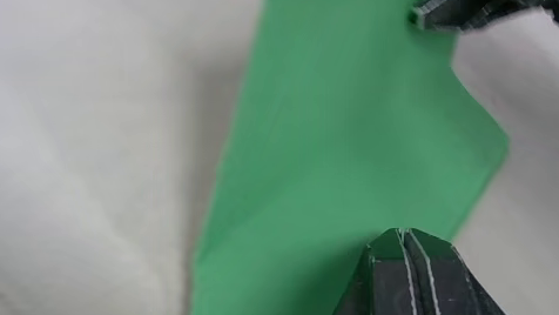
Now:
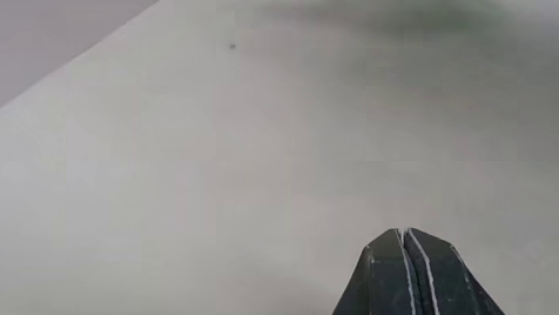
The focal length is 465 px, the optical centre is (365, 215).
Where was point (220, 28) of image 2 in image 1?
out of view
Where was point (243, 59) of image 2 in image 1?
out of view
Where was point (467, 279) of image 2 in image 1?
on the gripper
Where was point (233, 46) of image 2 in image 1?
out of view
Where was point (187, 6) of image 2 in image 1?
out of view
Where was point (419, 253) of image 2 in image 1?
on the gripper
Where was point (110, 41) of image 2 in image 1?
out of view
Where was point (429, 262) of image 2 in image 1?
on the gripper
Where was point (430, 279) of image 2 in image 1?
on the gripper
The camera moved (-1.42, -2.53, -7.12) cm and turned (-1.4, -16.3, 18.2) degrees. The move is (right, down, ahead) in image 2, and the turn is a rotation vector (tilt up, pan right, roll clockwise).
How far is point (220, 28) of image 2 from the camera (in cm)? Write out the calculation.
Same point in image 1: out of view, so can't triangulate
Depth ≈ 25.8 cm
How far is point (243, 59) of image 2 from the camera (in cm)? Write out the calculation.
Same point in image 1: out of view, so can't triangulate
Depth ≈ 24.0 cm
